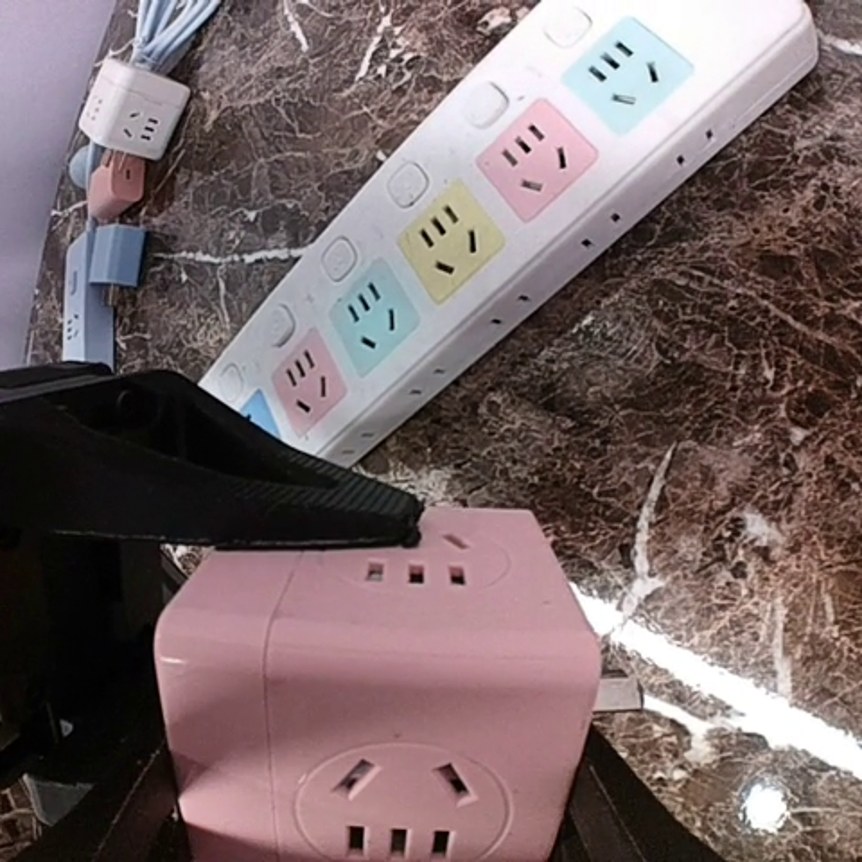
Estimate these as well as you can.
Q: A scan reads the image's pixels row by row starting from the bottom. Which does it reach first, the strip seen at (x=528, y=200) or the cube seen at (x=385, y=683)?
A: The cube.
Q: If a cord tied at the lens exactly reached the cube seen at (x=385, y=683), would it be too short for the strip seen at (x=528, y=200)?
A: Yes.
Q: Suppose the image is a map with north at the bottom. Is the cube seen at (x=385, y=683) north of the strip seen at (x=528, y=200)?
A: Yes.
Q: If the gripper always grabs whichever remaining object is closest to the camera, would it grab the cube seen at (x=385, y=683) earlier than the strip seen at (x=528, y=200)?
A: Yes.
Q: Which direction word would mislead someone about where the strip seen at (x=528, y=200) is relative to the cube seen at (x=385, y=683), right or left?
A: Left.
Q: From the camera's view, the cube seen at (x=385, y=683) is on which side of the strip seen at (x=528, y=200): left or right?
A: Left.
